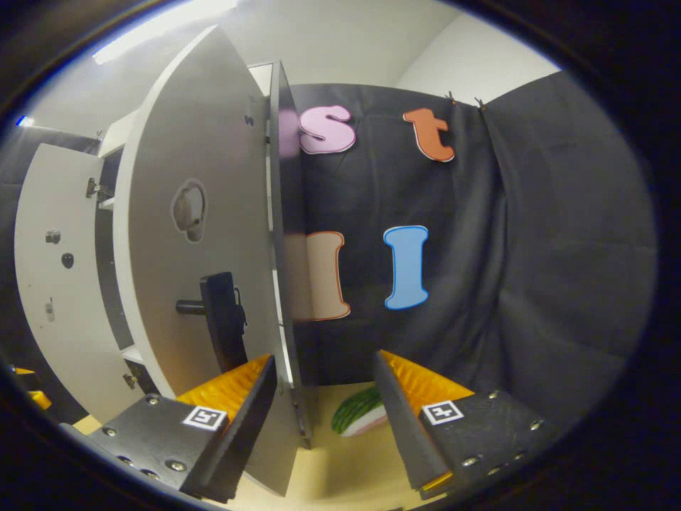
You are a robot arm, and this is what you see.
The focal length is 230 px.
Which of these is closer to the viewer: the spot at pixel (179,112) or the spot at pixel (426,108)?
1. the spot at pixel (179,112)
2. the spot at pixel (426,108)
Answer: 1
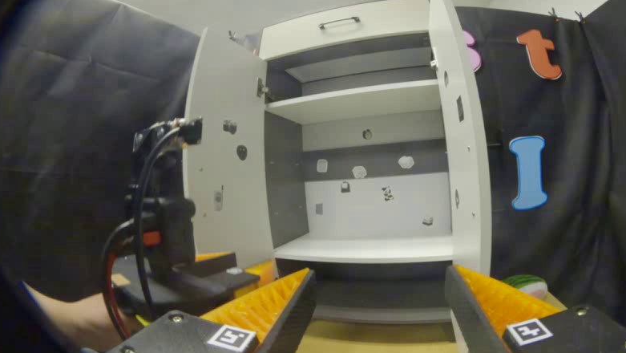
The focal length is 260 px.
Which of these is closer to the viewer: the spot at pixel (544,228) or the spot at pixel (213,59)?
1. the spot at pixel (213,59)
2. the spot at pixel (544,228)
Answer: 1
